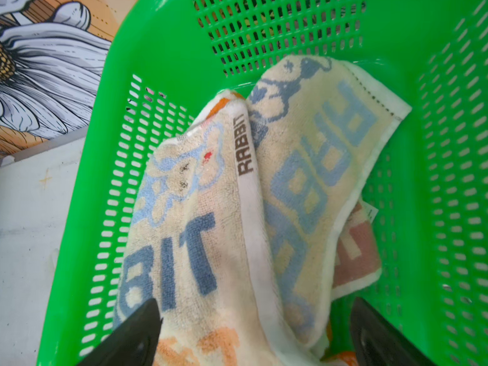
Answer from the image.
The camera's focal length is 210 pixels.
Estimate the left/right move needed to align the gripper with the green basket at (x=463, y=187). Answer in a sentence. That's 12.0 centimetres to the right.
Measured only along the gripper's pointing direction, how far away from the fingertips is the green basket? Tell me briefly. Around 4.4 centimetres forward.
